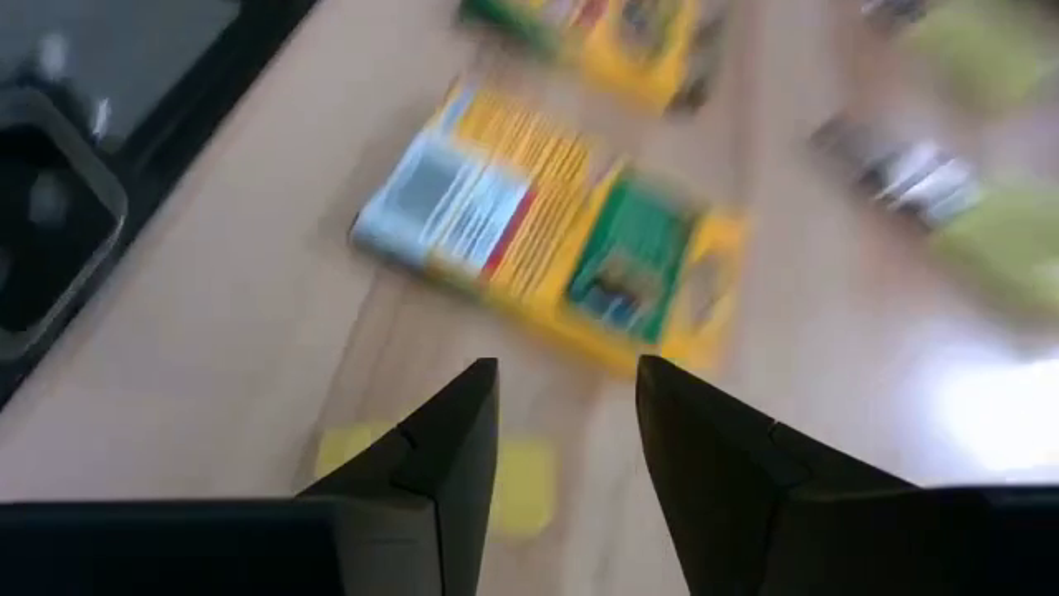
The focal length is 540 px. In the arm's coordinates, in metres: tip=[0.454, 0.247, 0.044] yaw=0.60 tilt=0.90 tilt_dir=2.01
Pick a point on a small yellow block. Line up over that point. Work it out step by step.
Small yellow block: at (522, 485)
Going straight down, the gripper lands at: (536, 436)
Error right in the image ≈ -0.004 m
Error up in the image ≈ -0.013 m
Image right, in the arm's axes = (cos(yaw), sin(yaw)) = (cos(0.60), sin(0.60)) = (0.825, 0.565)
Image up, in the arm's axes = (-sin(yaw), cos(yaw)) = (-0.565, 0.825)
Move = error right · image right + error up · image up = -0.004 · (0.825, 0.565) + (-0.013) · (-0.565, 0.825) = (0.004, -0.013) m
Goal = tip + move = (0.454, 0.247) + (0.004, -0.013) = (0.458, 0.234) m
Distance to move = √(0.004² + (-0.013)²) = 0.014 m
Lined up before the move (within 0.02 m)? 0.014 < 0.02, so yes
